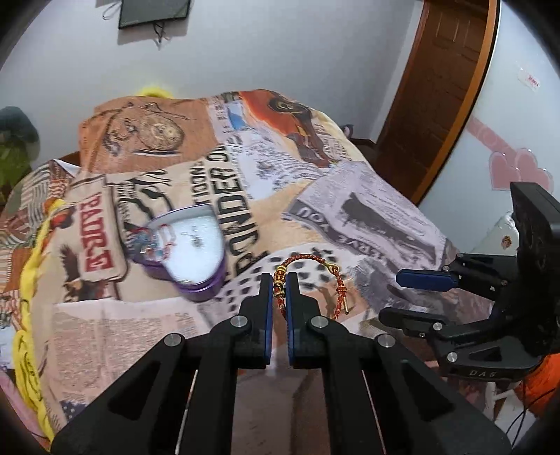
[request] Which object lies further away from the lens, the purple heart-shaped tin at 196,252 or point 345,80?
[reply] point 345,80
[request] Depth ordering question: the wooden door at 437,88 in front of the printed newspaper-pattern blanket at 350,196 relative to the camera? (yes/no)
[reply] no
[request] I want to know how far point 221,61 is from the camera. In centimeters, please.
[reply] 100.0
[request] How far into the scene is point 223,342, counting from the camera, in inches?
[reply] 2.6
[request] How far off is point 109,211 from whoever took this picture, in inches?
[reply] 8.5
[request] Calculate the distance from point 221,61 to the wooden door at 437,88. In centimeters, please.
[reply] 175.1
